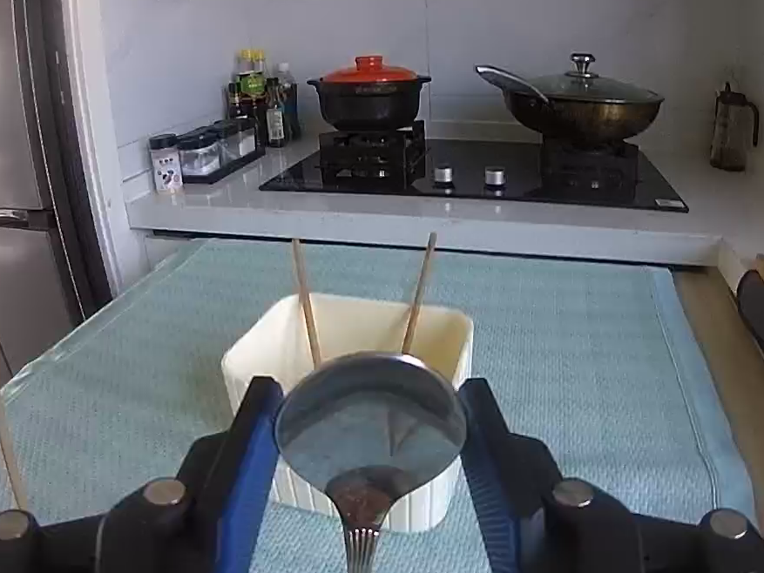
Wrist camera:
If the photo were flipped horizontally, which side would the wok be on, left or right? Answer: left
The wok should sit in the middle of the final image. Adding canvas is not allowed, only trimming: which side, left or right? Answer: left
